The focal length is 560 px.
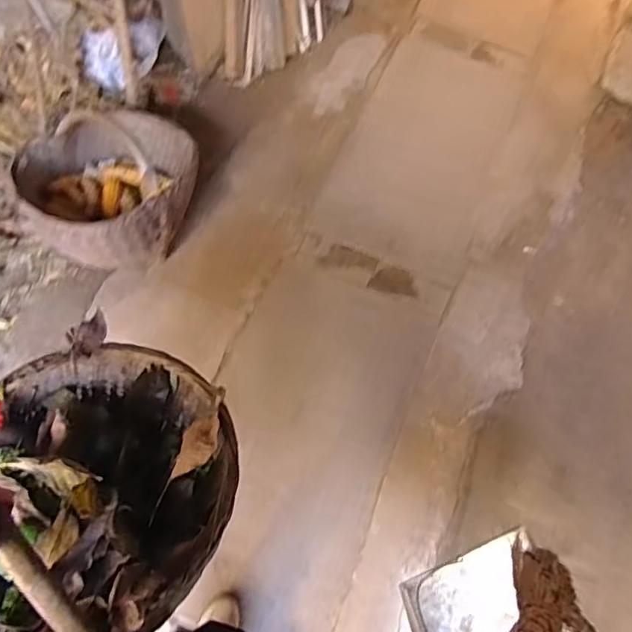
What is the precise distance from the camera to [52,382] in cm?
82.0

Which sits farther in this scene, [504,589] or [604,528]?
[604,528]

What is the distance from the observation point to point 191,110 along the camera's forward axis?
5.815 ft

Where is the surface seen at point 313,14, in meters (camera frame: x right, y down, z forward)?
(-0.011, -0.998, 1.899)

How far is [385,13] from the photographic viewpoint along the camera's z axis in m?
2.000

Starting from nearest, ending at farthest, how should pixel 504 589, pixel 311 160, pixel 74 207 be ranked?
pixel 504 589 → pixel 74 207 → pixel 311 160

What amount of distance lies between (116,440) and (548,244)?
54.23 inches

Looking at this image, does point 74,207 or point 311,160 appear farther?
point 311,160

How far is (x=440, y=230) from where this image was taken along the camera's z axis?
5.350ft

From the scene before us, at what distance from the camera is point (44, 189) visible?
1.479 meters

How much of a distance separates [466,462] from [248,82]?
4.441 feet

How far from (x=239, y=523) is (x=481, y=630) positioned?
528 millimetres

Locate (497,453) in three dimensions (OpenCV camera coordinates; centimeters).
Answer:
(46.0, 35.3, 143.9)

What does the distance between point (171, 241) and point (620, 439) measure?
124.7 centimetres

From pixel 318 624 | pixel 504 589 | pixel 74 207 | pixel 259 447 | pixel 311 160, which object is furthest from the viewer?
pixel 311 160

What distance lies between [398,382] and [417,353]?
0.341ft

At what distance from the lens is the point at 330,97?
180.4cm

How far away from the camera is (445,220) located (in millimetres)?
1651

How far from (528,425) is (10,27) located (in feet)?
5.645

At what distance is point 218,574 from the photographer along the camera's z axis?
1.151m

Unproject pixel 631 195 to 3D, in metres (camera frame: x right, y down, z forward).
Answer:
(1.000, -0.378, 1.852)

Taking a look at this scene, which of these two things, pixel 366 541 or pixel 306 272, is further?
pixel 306 272

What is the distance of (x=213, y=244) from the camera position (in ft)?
5.074
